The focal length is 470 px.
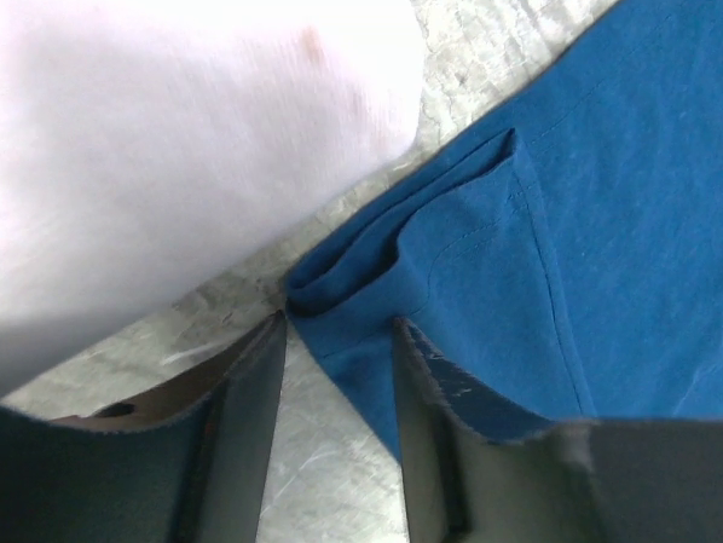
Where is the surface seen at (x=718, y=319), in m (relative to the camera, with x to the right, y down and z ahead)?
(0.195, 0.026, 0.258)

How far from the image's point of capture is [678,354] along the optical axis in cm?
25.2

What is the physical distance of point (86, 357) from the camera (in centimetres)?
13.1

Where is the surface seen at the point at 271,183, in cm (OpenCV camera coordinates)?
(-1.1, -1.1, 5.9)

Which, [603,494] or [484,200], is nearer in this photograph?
[603,494]

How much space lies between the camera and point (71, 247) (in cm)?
4.7

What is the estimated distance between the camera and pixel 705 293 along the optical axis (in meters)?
0.24

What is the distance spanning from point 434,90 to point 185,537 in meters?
0.14

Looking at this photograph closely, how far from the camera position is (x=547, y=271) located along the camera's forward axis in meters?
0.19

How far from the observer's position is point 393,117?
0.212ft

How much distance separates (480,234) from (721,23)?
14.5cm

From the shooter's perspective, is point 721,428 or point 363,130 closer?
point 721,428

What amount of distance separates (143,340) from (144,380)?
0.01 metres

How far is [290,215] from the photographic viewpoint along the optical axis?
6.5cm

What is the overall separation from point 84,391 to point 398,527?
0.456 feet

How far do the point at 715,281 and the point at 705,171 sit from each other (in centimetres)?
6.2

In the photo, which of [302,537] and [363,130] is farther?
[302,537]

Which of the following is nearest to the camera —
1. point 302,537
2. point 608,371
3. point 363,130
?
point 363,130

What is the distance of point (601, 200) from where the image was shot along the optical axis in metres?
0.20

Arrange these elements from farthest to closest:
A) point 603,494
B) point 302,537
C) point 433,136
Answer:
1. point 302,537
2. point 433,136
3. point 603,494

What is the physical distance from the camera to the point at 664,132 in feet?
0.66

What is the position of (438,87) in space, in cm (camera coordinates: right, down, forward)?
(2.5, -6.0, 15.4)

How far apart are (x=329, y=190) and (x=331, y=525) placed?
163 millimetres
